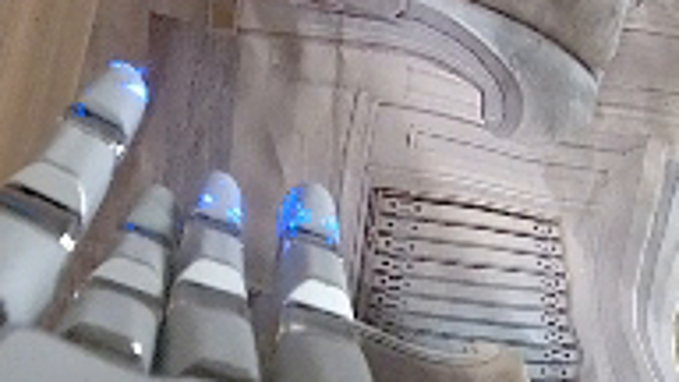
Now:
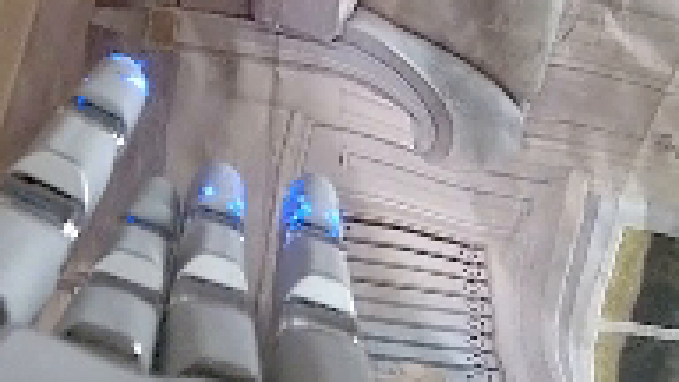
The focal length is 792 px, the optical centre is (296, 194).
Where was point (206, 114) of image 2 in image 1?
[270, 98]
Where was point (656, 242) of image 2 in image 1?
out of view
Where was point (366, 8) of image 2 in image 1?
out of view
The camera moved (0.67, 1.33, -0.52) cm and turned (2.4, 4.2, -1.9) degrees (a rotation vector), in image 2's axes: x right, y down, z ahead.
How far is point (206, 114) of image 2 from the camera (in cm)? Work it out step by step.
Same point in image 1: (270, 98)
Lens distortion: small, but non-square pixels can throw off triangulation
Depth by eye ≈ 57.3 cm
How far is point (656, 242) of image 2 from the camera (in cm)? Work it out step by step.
Same point in image 1: out of view, so can't triangulate
Depth by eye ≈ 68.8 cm
